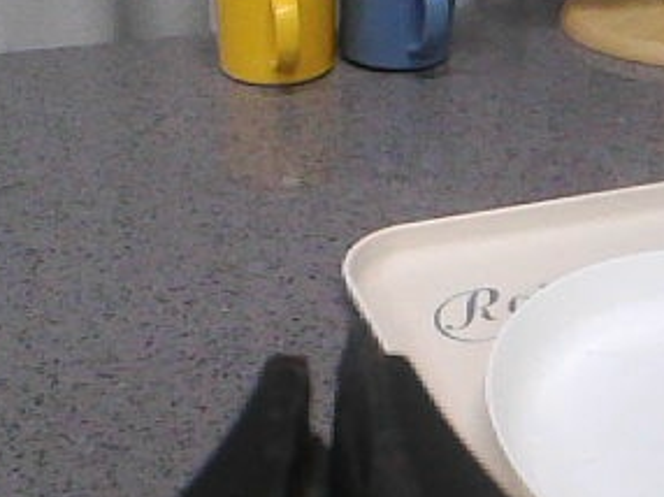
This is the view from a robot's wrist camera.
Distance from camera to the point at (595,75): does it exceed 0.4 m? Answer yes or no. yes
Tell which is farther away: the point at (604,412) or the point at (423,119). the point at (423,119)
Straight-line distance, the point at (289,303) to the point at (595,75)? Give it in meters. approximately 0.288 m
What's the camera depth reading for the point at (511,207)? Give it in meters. approximately 0.473 m
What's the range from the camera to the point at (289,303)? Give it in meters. approximately 0.437 m
